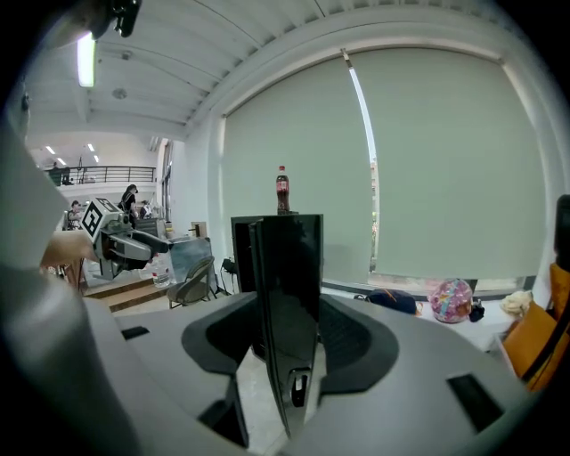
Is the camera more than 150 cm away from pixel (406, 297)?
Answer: nope
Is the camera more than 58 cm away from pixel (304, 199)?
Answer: yep
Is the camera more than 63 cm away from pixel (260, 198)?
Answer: yep
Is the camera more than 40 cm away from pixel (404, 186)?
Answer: yep
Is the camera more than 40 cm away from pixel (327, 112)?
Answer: yep
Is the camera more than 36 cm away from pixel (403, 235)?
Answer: yep
